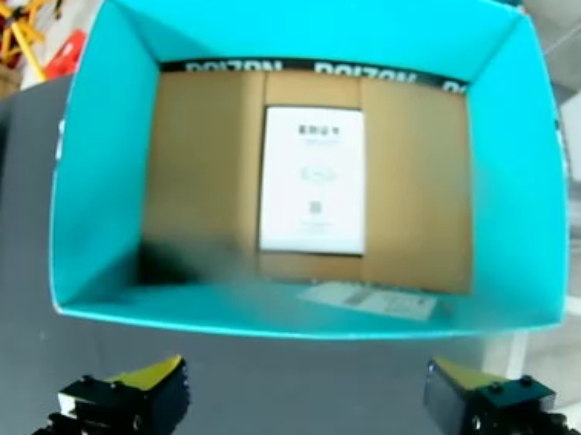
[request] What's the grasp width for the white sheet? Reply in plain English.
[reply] About 4.4 inches, judging by the image.
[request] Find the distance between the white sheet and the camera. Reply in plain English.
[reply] Approximately 13.7 inches.
